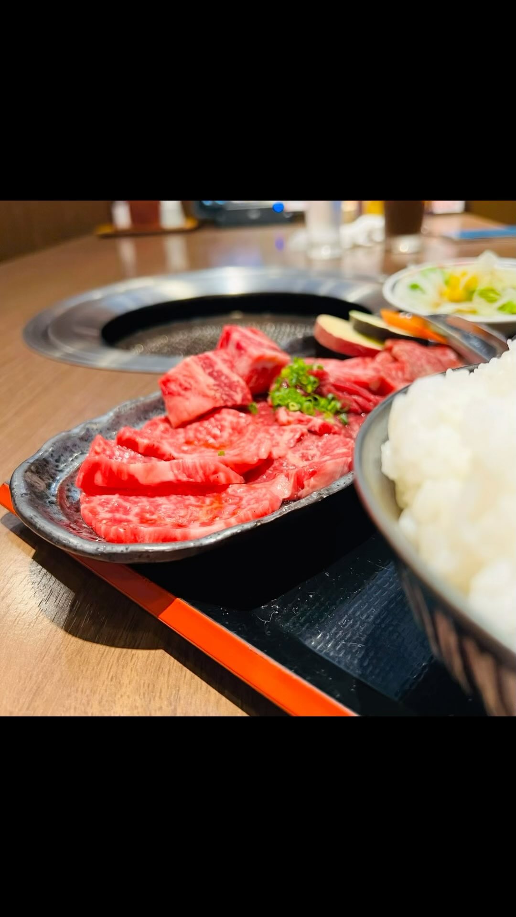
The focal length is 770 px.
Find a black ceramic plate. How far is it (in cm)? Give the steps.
Position in the image: (59, 493)
Opposite edges: (10, 481), (349, 484)
Apparent size = √((349 − 10)² + (484 − 481)²) = 339 px
Real size ≈ 14.9 cm
Depth = focal length × real size / apparent size = 770 × 14.9 / 339 = 33.8 cm
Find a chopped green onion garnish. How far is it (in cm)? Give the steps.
Position in the image: (303, 391)
Opposite edges: (277, 377), (346, 418)
Apparent size = √((346 − 277)² + (418 − 377)²) = 80 px
Real size ≈ 4.3 cm
Depth = focal length × real size / apparent size = 770 × 4.3 / 80 = 41.4 cm
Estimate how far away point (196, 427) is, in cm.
39.3
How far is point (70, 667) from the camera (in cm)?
28.4
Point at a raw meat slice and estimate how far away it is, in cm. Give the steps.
Position in the image: (178, 513)
Opposite edges: (86, 522), (283, 498)
Apparent size = √((283 − 86)² + (522 − 498)²) = 198 px
Real size ≈ 8.4 cm
Depth = focal length × real size / apparent size = 770 × 8.4 / 198 = 32.7 cm
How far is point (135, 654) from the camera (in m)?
0.289
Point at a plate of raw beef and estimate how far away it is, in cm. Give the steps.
Position in the image: (212, 450)
Opposite edges: (25, 520), (455, 355)
Apparent size = √((455 − 25)² + (520 − 355)²) = 461 px
Real size ≈ 21.7 cm
Depth = focal length × real size / apparent size = 770 × 21.7 / 461 = 36.2 cm
